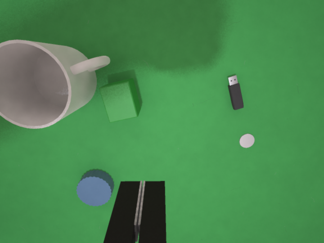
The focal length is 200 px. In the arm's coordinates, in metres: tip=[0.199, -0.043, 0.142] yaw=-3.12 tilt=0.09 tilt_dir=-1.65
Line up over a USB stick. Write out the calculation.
USB stick: pixel (235, 92)
Spot straight below the gripper: (153, 103)
Gap right in the picture ≈ 0.119 m
Gap up in the picture ≈ 0.016 m
Picture right, in the arm's axes = (cos(yaw), sin(yaw)) = (cos(-3.12), sin(-3.12)) = (-1.000, -0.022)
Picture up, in the arm's axes = (-sin(yaw), cos(yaw)) = (0.022, -1.000)
Move = gap right × picture right + gap up × picture up = 0.119 × (-1.000, -0.022) + 0.016 × (0.022, -1.000) = (-0.119, -0.019) m
Target = tip + move = (0.199, -0.043) + (-0.119, -0.019) = (0.080, -0.062) m
Distance to move = √((-0.119)² + (-0.019)²) = 0.121 m
Lined up before moving (within 0.02 m)? 0.121 ≥ 0.02, so no
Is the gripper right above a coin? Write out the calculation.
Coin: pixel (246, 140)
Spot straight below the gripper: (153, 103)
Gap right in the picture ≈ 0.148 m
Gap up in the picture ≈ -0.062 m
Picture right, in the arm's axes = (cos(yaw), sin(yaw)) = (cos(-3.12), sin(-3.12)) = (-1.000, -0.022)
Picture up, in the arm's axes = (-sin(yaw), cos(yaw)) = (0.022, -1.000)
Move = gap right × picture right + gap up × picture up = 0.148 × (-1.000, -0.022) + (-0.062) × (0.022, -1.000) = (-0.149, 0.059) m
Target = tip + move = (0.199, -0.043) + (-0.149, 0.059) = (0.050, 0.016) m
Distance to move = √((-0.149)² + 0.059²) = 0.160 m
Lined up (within 0.02 m)? 0.160 ≥ 0.02, so no
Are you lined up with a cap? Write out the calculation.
Cap: pixel (95, 188)
Spot straight below the gripper: (153, 103)
Gap right in the picture ≈ -0.096 m
Gap up in the picture ≈ -0.134 m
Picture right, in the arm's axes = (cos(yaw), sin(yaw)) = (cos(-3.12), sin(-3.12)) = (-1.000, -0.022)
Picture up, in the arm's axes = (-sin(yaw), cos(yaw)) = (0.022, -1.000)
Move = gap right × picture right + gap up × picture up = -0.096 × (-1.000, -0.022) + (-0.134) × (0.022, -1.000) = (0.093, 0.136) m
Target = tip + move = (0.199, -0.043) + (0.093, 0.136) = (0.292, 0.093) m
Distance to move = √(0.093² + 0.136²) = 0.165 m
Lined up (within 0.02 m)? 0.165 ≥ 0.02, so no
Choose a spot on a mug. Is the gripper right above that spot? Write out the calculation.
Mug: pixel (44, 82)
Spot straight below the gripper: (153, 103)
Gap right in the picture ≈ -0.156 m
Gap up in the picture ≈ 0.034 m
Picture right, in the arm's axes = (cos(yaw), sin(yaw)) = (cos(-3.12), sin(-3.12)) = (-1.000, -0.022)
Picture up, in the arm's axes = (-sin(yaw), cos(yaw)) = (0.022, -1.000)
Move = gap right × picture right + gap up × picture up = -0.156 × (-1.000, -0.022) + 0.034 × (0.022, -1.000) = (0.157, -0.031) m
Target = tip + move = (0.199, -0.043) + (0.157, -0.031) = (0.356, -0.074) m
Distance to move = √(0.157² + (-0.031)²) = 0.160 m
Lined up (within 0.02 m)? 0.160 ≥ 0.02, so no
